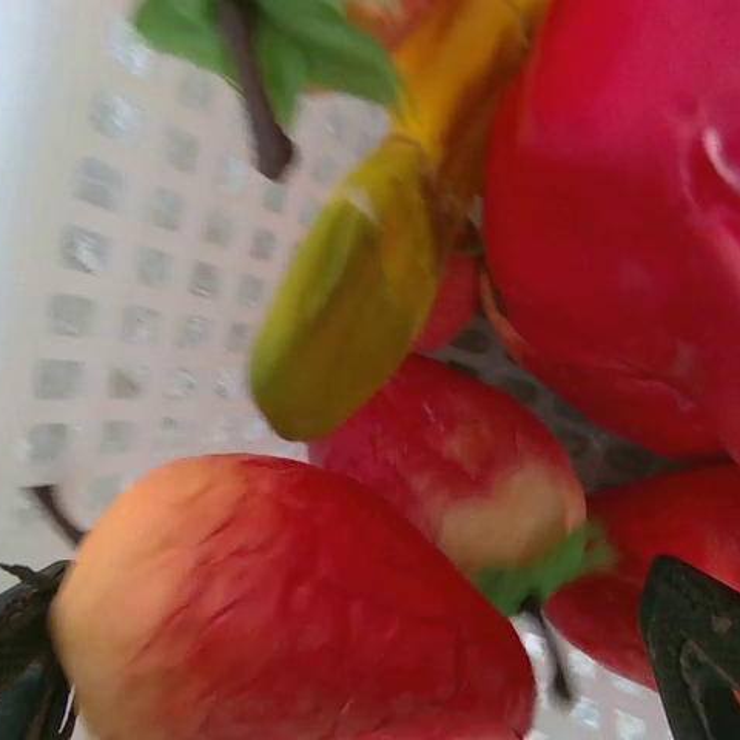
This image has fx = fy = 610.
Poking the dragon fruit at 655,202 so it moves toward the image's vertical centre line: left or right side?
Right.
Going straight to the red-orange apple at 302,603 from the dragon fruit at 655,202, does the wrist move toward the image's left or right side?
Left.
